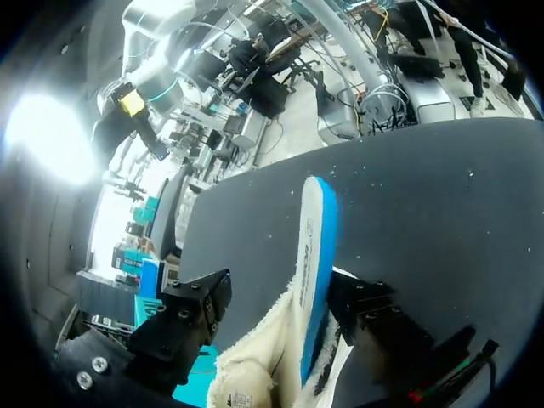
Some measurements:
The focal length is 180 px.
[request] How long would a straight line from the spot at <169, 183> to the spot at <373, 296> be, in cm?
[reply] 202.7 centimetres
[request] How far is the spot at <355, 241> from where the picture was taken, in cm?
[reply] 17.4 centimetres
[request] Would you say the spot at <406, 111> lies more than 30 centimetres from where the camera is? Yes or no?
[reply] yes
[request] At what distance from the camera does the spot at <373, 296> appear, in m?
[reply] 0.072 metres
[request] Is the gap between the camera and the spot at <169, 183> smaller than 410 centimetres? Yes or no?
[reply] yes
